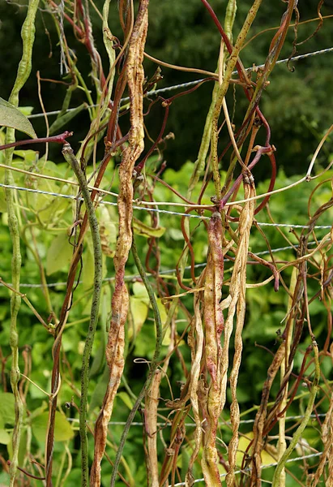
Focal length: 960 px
1. Length of the straight line joining the trellis wire at pixel (194, 424) and the purple stem at pixel (241, 176)?
1: 30.9 centimetres
2: 46.4 centimetres
3: 69.5 centimetres
4: 20.6 centimetres
1
2. Length of the straight line joining point (215, 251) and the green leaf at pixel (58, 254)?
1: 61.2 centimetres
2: 34.9 centimetres
2
3. Length of the straight line joining point (214, 318) and point (138, 303)?
1: 36.0 centimetres
2: 52.7 centimetres
1
4. how far away is the trellis wire at pixel (194, 424) from the camera in this shot
1: 299.9 centimetres
2: 89.2 centimetres
3: 48.6 centimetres
4: 163.5 centimetres
2
5. Depth estimate for the purple stem at pixel (241, 176), please.
1: 67.2 centimetres
2: 96.3 centimetres
3: 138.0 centimetres
1
6. Depth check: which is nearer the camera, the green leaf at pixel (58, 254) or point (215, 251)?
1: point (215, 251)
2: the green leaf at pixel (58, 254)
1
7. i need the depth for point (214, 318)
1: 40.5 centimetres
2: 25.7 centimetres
3: 64.0 centimetres
4: 101.1 centimetres
3
8. Can you tell how far point (136, 320) is from the camera?
1: 48.8 centimetres
2: 98.6 centimetres
2
